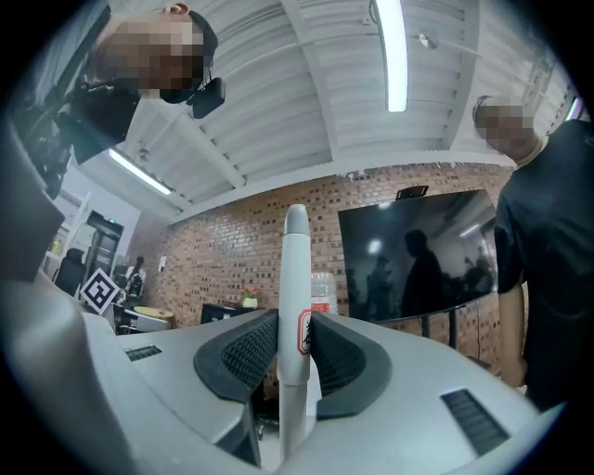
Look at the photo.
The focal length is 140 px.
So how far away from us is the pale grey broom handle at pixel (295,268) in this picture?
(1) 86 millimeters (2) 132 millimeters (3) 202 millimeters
1
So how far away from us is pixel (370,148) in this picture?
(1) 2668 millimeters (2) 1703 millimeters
2
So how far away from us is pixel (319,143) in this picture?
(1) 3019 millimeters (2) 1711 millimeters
2
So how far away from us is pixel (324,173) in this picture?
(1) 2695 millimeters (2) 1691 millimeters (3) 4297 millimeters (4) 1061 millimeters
2
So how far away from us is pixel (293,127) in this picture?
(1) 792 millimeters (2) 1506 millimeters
2
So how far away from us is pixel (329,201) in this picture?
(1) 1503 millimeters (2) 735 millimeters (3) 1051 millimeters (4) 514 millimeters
1
